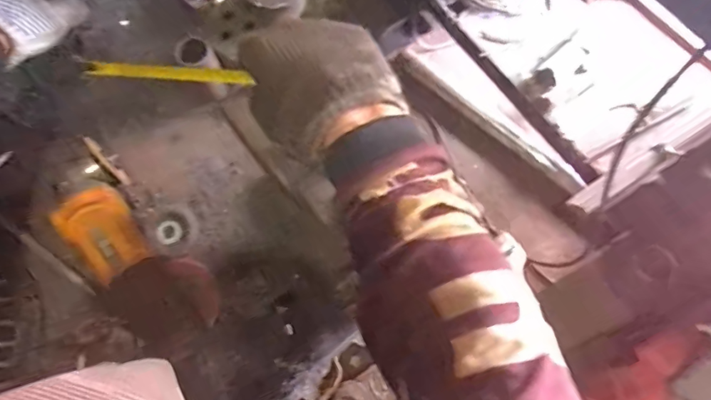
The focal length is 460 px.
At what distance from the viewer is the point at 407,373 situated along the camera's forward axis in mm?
256

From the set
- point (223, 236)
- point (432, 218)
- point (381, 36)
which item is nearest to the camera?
point (432, 218)

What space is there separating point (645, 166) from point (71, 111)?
1134 mm

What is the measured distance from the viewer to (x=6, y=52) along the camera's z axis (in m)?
0.441

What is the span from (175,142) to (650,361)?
114.9 centimetres

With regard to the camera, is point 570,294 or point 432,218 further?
point 570,294

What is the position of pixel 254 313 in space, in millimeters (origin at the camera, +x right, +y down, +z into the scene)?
(-109, 123, 494)

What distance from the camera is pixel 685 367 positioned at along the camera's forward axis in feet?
3.326

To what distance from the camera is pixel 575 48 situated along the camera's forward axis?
1.139m

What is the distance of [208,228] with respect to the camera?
530 mm

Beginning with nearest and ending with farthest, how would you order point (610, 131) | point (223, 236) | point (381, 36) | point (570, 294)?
1. point (223, 236)
2. point (610, 131)
3. point (570, 294)
4. point (381, 36)

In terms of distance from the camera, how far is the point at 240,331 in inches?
19.31

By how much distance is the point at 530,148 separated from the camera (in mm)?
1465

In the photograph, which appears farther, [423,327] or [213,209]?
[213,209]

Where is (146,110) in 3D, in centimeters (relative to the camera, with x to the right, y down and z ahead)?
(-26.5, -11.4, 57.6)

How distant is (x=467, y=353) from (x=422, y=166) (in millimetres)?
115

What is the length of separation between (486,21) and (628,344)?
901 millimetres

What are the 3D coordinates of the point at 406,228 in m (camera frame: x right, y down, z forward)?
(0.030, 0.017, 0.271)

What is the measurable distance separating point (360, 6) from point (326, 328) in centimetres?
122.3

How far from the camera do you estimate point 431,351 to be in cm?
25.1

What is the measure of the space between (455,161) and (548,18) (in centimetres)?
47.1

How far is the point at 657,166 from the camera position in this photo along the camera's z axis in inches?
41.07
